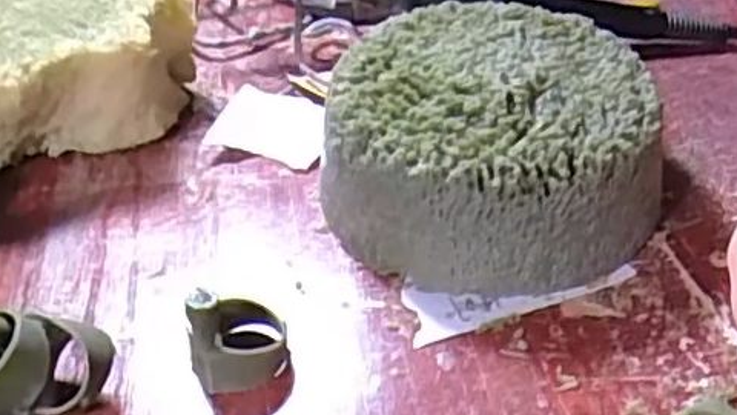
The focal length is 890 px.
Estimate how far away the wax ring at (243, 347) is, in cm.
23.8
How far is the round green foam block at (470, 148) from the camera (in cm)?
28.3
